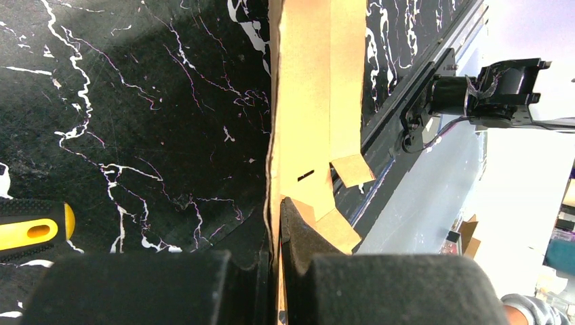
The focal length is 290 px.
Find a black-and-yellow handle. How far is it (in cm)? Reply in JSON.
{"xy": [36, 220], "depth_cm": 14.1}
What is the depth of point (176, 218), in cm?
22.4
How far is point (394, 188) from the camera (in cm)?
48.6
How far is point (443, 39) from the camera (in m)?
0.505
